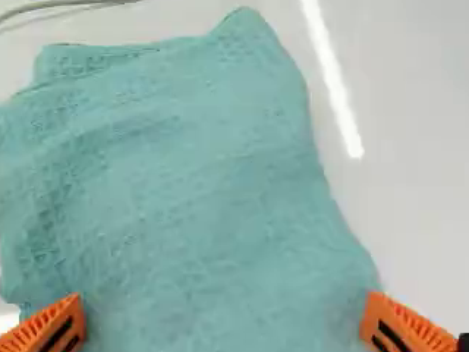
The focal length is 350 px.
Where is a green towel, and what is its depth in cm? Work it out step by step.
Pixel: (163, 194)
Edges: (0, 292), (344, 225)
Apparent span = sqrt((344 - 0)**2 + (292 - 225)**2) = 350 px
Actual span ~ 18.0 cm
Depth = focal length * actual span / apparent span = 350 * 18.0 / 350 = 18.0 cm
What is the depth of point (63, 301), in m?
0.161
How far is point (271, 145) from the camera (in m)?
0.196
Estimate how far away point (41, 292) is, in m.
0.174
